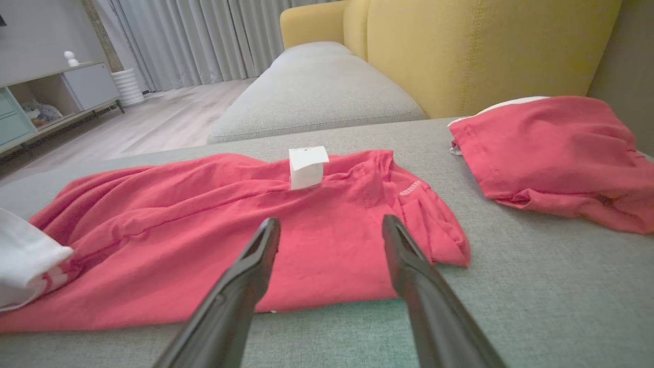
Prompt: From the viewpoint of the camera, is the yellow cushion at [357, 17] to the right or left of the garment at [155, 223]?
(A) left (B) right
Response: B

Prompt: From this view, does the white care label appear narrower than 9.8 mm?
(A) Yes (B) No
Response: B

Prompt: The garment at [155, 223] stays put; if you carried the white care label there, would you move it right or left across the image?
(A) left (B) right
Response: A

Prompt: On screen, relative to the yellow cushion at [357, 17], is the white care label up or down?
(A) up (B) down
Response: B

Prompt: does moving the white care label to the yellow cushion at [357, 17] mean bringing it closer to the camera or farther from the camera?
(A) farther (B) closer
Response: A

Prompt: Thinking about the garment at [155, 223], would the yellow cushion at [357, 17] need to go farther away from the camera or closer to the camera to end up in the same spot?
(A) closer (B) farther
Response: A

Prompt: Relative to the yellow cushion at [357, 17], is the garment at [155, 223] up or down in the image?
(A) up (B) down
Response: B

